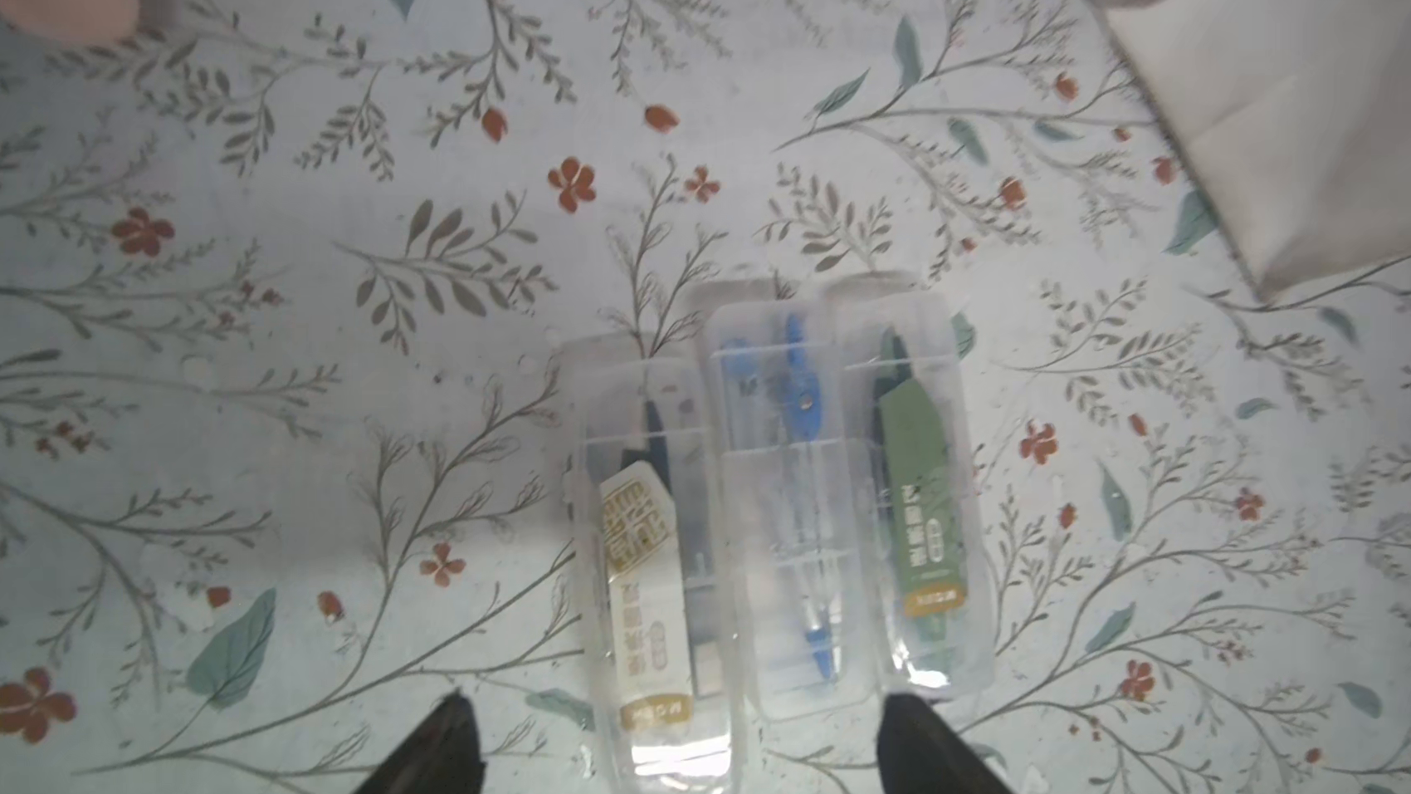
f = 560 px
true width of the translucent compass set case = 14.3cm
